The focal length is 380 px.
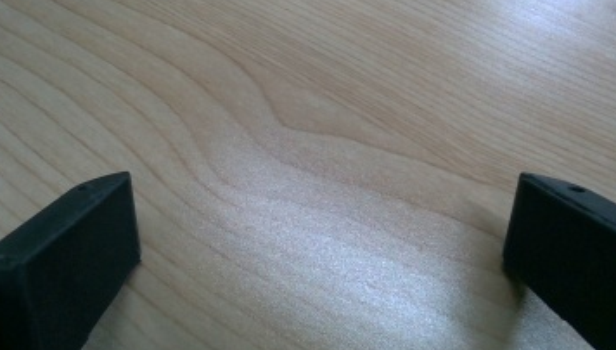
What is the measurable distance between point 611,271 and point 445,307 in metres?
0.039

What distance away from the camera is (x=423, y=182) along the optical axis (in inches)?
4.35

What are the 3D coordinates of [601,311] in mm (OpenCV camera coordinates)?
(51, 24, 69)

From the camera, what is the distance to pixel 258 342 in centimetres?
9.2

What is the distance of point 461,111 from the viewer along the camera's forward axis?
0.121 metres

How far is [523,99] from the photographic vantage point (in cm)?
12.4

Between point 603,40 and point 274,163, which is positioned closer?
point 274,163

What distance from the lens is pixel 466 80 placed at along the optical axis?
0.126 m

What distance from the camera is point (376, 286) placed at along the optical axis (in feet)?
0.323

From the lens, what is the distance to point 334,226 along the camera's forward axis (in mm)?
104

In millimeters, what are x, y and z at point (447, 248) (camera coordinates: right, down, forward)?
(37, 20, 103)

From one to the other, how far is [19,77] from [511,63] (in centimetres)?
16.4

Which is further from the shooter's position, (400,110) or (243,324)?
(400,110)

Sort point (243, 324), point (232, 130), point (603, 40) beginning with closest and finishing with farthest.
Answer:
1. point (243, 324)
2. point (232, 130)
3. point (603, 40)

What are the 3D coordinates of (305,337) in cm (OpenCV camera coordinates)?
(-0.1, 3.9, 9.3)

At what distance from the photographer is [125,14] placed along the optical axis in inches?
5.14

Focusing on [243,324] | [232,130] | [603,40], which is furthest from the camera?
[603,40]

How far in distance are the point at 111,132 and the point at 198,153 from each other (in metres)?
0.028

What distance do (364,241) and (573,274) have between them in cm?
4.5

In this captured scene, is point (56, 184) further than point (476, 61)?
No

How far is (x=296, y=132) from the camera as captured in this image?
11.5cm

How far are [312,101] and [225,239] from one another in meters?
0.051

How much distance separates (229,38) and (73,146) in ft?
0.201
